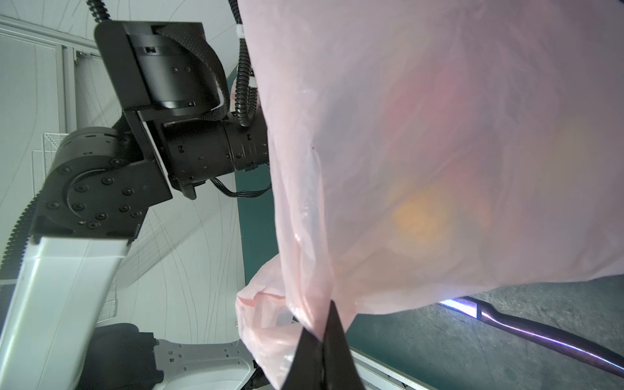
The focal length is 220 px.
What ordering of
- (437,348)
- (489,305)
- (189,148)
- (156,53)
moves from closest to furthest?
1. (156,53)
2. (189,148)
3. (489,305)
4. (437,348)

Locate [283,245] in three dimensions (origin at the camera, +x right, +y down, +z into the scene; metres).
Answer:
(-0.016, 0.023, 0.095)

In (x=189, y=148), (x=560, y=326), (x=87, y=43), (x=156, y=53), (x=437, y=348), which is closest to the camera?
(x=156, y=53)

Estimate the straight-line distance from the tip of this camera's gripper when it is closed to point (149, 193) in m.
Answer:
0.17

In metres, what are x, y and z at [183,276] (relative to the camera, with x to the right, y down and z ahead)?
(-0.398, 0.241, 0.632)

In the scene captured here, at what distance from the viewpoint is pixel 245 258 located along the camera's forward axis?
0.74 meters

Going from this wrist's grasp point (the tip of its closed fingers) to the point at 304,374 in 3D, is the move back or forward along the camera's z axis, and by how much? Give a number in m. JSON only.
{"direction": "back", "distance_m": 0.036}

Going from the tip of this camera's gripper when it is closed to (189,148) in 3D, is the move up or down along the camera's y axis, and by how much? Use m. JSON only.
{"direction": "up", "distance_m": 0.082}

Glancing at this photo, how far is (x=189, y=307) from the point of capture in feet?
2.07

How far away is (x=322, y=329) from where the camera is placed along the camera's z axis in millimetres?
74

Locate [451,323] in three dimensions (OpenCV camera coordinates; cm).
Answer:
(17.3, 16.8, 28.8)

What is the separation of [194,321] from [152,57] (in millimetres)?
707

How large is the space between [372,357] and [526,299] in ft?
0.85

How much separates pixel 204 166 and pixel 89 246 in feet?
0.35

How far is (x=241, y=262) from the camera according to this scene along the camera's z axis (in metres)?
0.75

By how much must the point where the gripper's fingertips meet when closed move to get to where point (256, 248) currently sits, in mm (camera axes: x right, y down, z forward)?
(-197, 126, 584)

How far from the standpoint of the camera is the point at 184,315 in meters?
0.62

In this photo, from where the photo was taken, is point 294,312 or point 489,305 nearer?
point 294,312

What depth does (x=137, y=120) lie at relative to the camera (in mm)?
158

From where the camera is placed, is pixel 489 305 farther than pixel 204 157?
Yes

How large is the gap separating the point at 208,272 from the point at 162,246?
0.487 ft

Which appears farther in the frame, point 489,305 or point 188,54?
point 489,305

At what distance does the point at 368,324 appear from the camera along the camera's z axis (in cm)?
38.9

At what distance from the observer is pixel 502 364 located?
250 millimetres

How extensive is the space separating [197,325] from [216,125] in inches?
26.58

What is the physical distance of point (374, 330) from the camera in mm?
380

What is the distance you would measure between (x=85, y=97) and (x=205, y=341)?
0.71m
